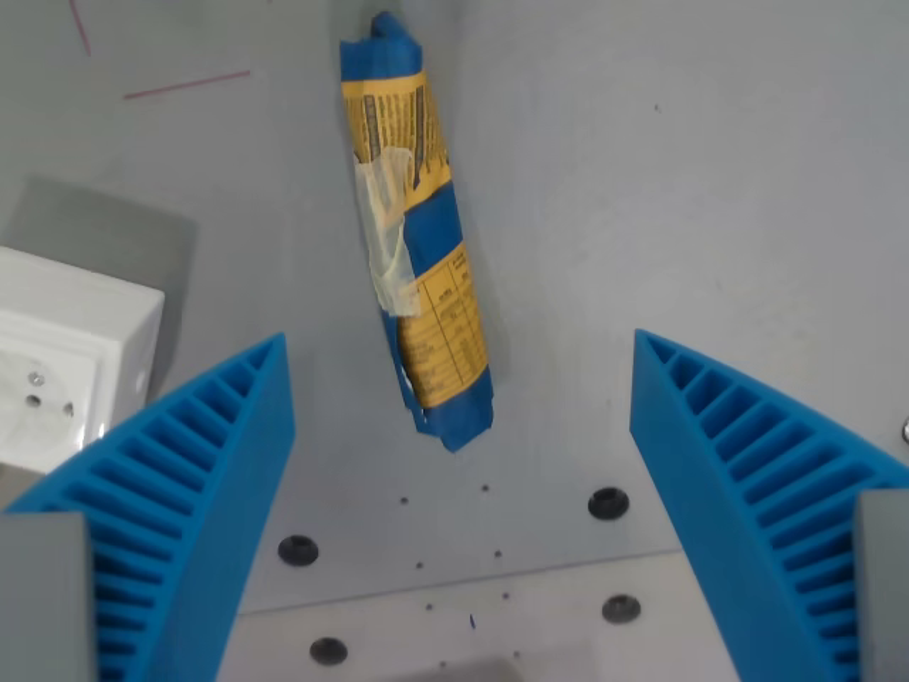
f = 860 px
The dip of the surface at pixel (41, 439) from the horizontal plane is 7 deg.
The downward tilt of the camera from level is 65 deg.
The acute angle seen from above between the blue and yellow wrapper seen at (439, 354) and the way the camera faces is 9 deg.
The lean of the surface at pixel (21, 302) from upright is 3 deg.
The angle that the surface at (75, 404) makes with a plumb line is 70 deg.
